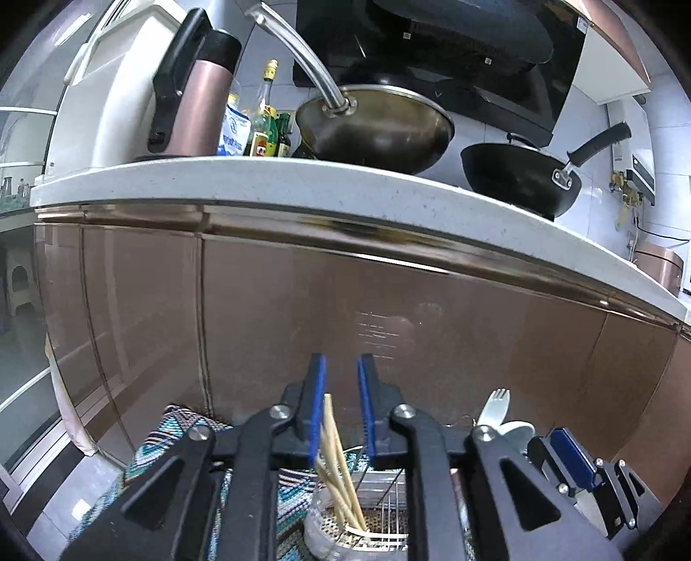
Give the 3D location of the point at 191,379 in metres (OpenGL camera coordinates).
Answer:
(-0.202, -0.120, -0.302)

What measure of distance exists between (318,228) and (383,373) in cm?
16.9

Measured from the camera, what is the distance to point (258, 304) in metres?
0.265

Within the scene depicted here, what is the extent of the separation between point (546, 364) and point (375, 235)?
0.966ft

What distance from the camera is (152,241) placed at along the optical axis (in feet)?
0.825

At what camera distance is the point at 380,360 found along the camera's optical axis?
10.92 inches

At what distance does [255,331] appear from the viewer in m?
0.275

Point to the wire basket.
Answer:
(380, 514)

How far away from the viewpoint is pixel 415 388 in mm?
287

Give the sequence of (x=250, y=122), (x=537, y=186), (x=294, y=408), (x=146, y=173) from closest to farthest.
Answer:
1. (x=294, y=408)
2. (x=146, y=173)
3. (x=537, y=186)
4. (x=250, y=122)

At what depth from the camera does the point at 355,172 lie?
21.8cm

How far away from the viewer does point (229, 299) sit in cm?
26.6

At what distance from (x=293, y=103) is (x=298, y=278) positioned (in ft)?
2.424

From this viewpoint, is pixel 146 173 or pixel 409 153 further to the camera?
pixel 409 153

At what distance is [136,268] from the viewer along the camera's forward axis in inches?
10.34

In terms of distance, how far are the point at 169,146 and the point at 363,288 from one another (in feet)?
1.057

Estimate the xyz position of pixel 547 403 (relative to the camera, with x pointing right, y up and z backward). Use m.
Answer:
(0.324, -0.178, -0.296)

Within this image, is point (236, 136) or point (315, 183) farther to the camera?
point (236, 136)
